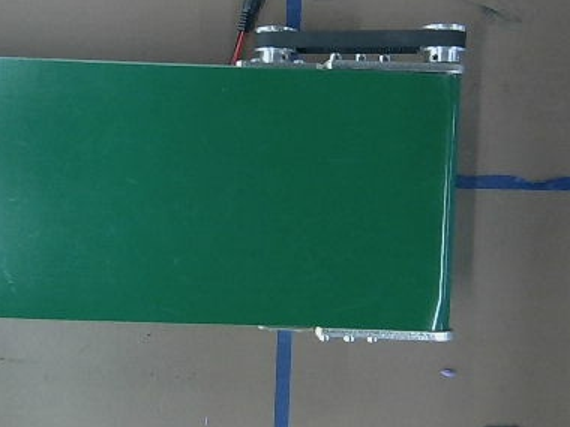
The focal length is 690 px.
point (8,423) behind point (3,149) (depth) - 7.7 centimetres.
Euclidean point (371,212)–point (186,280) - 11.5 centimetres.
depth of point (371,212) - 41.3 centimetres.
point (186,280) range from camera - 40.3 centimetres.
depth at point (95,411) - 47.0 centimetres.
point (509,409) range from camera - 50.3 centimetres.
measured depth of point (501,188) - 49.0 centimetres.
